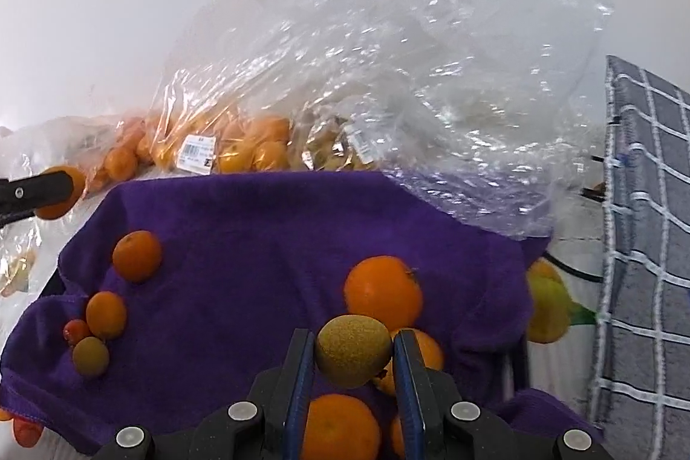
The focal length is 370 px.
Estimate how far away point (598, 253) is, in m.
0.223
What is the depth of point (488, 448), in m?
0.063
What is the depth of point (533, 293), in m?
0.215
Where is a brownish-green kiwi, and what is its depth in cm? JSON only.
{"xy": [354, 349], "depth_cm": 10.8}
